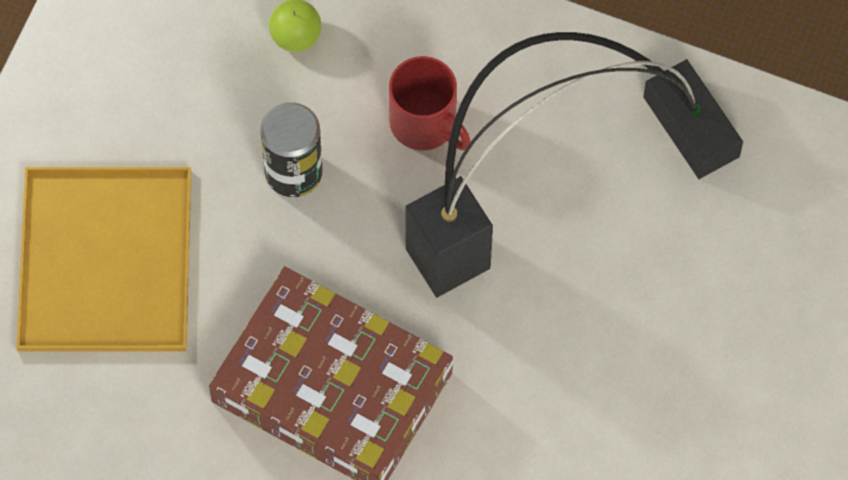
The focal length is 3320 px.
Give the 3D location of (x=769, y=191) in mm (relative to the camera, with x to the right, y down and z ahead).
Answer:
(392, -55, 3763)

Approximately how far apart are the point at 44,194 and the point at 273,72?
0.982 feet

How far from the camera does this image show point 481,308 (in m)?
3.71

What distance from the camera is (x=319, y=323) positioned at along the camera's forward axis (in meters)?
3.64

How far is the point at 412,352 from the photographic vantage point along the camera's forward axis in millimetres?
3627

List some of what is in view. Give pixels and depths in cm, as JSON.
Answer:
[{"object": "box", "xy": [331, 378], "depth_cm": 361.5}, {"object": "mug", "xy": [424, 104], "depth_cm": 379.8}]

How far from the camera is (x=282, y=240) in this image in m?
3.74

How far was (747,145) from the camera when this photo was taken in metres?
3.79

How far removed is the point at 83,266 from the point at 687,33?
49.15 inches

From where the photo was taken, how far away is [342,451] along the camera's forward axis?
3583 millimetres

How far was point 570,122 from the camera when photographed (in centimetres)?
379.5

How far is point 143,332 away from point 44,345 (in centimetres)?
11.0

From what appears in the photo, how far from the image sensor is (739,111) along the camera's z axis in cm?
380.1

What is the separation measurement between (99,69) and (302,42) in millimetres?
238

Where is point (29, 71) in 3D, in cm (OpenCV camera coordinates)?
(-45.4, -19.4, 381.6)
